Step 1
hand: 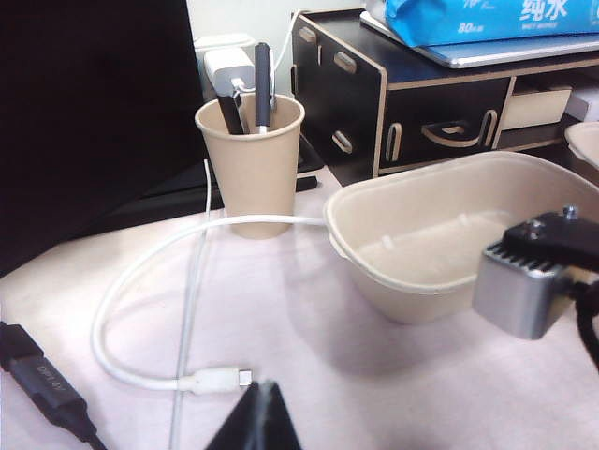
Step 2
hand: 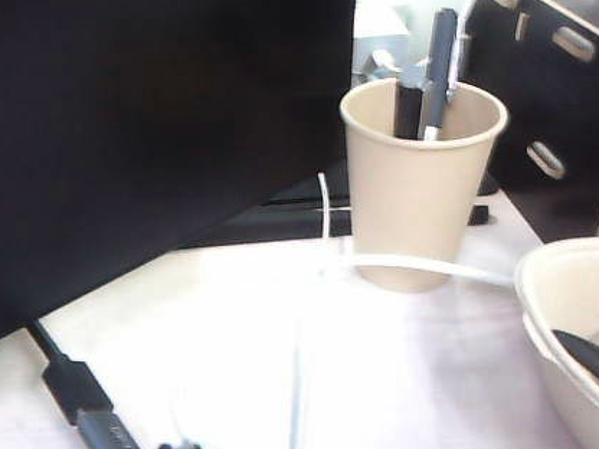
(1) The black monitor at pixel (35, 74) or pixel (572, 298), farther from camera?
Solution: pixel (572, 298)
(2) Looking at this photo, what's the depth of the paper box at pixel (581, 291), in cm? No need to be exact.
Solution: roughly 30 cm
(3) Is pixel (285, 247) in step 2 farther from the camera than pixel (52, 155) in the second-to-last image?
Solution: yes
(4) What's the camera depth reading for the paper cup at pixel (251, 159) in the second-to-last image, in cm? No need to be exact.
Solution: roughly 28 cm
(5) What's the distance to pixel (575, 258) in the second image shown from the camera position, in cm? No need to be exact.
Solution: roughly 30 cm
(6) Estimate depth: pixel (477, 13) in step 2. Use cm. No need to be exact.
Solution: roughly 43 cm
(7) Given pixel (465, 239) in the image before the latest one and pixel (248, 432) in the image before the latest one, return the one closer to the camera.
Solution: pixel (248, 432) in the image before the latest one
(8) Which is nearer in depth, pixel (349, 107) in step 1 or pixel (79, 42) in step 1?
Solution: pixel (79, 42) in step 1
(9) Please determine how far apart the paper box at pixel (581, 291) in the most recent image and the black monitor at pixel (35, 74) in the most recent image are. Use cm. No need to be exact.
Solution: roughly 24 cm
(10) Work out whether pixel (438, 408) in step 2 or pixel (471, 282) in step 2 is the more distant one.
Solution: pixel (471, 282) in step 2
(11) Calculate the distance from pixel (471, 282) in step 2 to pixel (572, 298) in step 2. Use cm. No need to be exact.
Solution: roughly 6 cm
